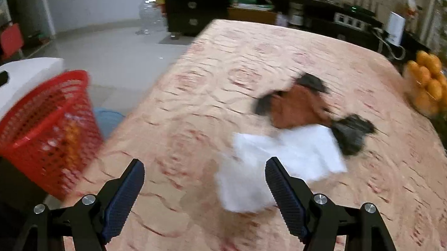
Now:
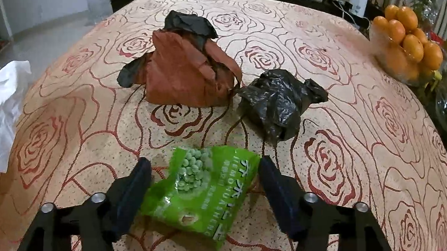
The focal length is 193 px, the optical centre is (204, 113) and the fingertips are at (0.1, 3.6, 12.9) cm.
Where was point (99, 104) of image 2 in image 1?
[238, 125]
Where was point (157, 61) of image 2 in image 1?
[289, 102]
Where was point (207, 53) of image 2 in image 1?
[320, 101]
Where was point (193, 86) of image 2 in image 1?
[311, 121]
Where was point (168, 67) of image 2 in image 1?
[297, 107]
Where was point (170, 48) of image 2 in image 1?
[301, 96]
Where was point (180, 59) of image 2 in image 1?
[305, 103]
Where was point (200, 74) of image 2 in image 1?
[317, 115]
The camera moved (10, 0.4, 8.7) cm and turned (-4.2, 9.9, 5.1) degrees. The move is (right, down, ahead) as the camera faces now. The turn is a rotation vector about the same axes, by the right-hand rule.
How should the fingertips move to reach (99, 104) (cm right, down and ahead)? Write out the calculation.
In image 1: (238, 125)
Lens distortion: too large to triangulate
Depth by eye ≈ 16.8 cm
Right of the camera ≈ -10.3 cm
Down from the camera ≈ -0.9 cm
Offset = (right, down, depth) − fingertips = (-10.3, -0.9, 16.8) − (0.1, 3.6, 12.9) = (-10.4, -4.5, 3.9) cm
Is that point where the fingertips would close? no
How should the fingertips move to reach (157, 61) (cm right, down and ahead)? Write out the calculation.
In image 1: (289, 102)
Lens distortion: too large to triangulate
Depth by eye ≈ 14.6 cm
Right of the camera ≈ -3.8 cm
Down from the camera ≈ -4.1 cm
Offset = (right, down, depth) − fingertips = (-3.8, -4.1, 14.6) − (0.1, 3.6, 12.9) = (-3.9, -7.7, 1.7) cm
Is that point where the fingertips would close? no
